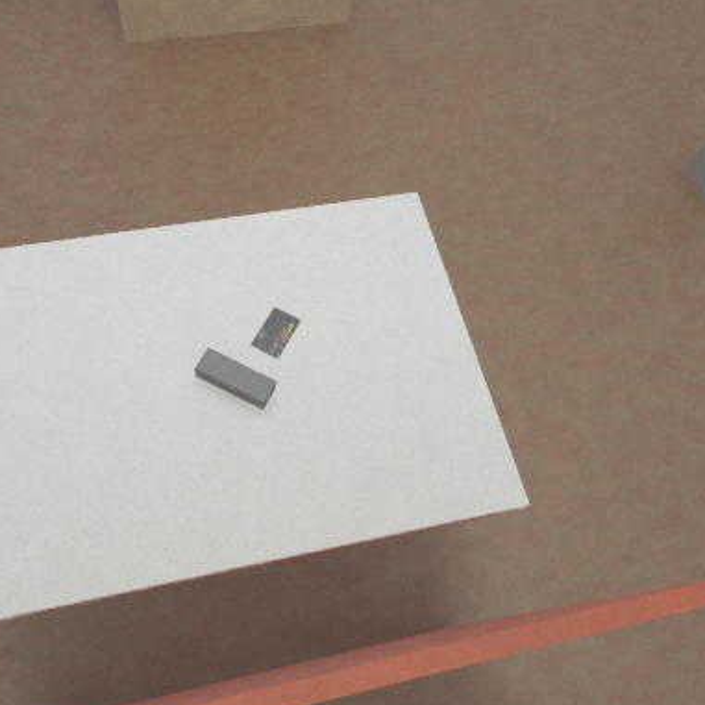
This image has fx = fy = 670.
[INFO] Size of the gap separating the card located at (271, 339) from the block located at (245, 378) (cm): 5 cm
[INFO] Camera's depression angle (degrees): 64°
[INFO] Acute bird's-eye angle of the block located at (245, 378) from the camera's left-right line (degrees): 24°
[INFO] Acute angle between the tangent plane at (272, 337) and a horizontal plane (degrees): 0°
